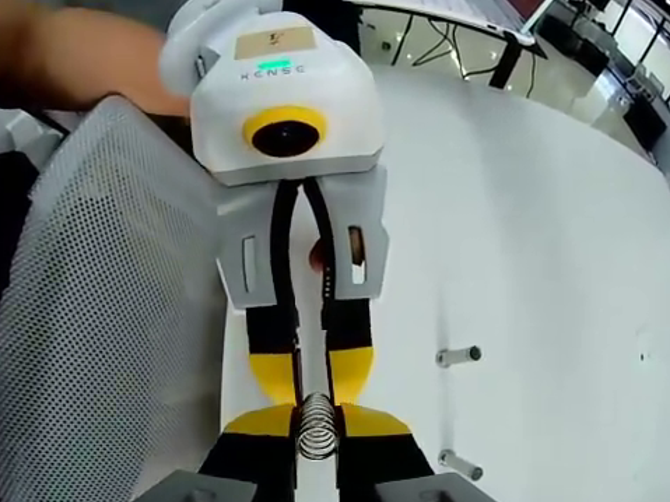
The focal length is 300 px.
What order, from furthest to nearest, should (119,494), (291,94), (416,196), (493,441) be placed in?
(416,196) > (493,441) > (119,494) > (291,94)

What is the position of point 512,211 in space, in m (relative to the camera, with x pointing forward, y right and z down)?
(0.315, 0.218, -0.052)

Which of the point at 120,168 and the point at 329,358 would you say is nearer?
the point at 329,358

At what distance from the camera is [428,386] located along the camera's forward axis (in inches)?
9.02

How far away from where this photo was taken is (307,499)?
18.1 cm

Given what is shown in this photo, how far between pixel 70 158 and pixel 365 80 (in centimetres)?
18.3

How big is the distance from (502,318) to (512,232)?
0.105 m

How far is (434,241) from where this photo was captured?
11.34 inches

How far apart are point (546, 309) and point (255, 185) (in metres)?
0.319

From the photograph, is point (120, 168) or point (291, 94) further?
point (120, 168)

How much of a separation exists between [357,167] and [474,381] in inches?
8.70

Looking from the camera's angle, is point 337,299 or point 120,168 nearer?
point 337,299

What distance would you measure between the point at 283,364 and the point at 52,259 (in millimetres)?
162

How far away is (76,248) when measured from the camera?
0.141 metres

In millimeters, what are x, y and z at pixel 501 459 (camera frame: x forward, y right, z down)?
(200, 168, 193)

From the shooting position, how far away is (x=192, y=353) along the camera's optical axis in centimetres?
24.0

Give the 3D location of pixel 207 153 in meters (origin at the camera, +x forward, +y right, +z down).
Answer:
(0.101, -0.047, -0.038)

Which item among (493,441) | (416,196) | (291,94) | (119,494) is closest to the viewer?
(291,94)

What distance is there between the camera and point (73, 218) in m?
0.137

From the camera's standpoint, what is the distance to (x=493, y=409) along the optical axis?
0.221 metres

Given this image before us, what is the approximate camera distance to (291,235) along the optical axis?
0.280m

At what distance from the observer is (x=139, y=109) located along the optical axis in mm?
168

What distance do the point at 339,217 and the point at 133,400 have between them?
0.690ft
